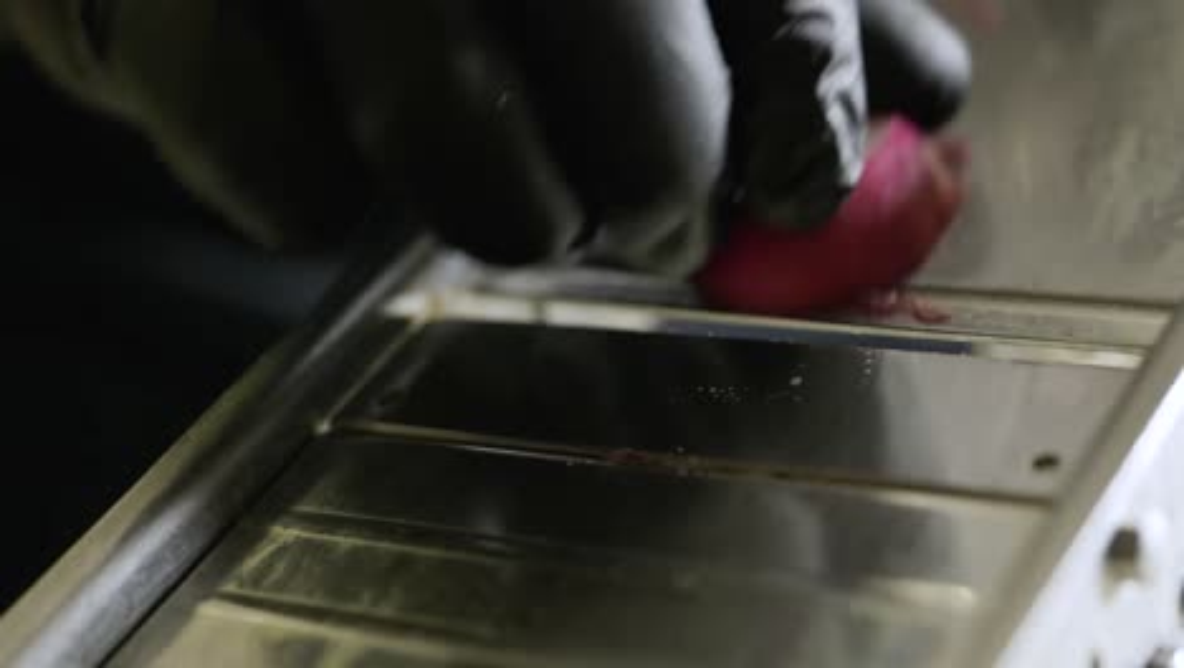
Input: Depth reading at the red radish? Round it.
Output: About 0.28 m from the camera.
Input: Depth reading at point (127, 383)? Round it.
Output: About 0.27 m from the camera.
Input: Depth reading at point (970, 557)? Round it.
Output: About 0.24 m from the camera.
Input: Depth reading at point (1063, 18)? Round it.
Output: About 0.35 m from the camera.
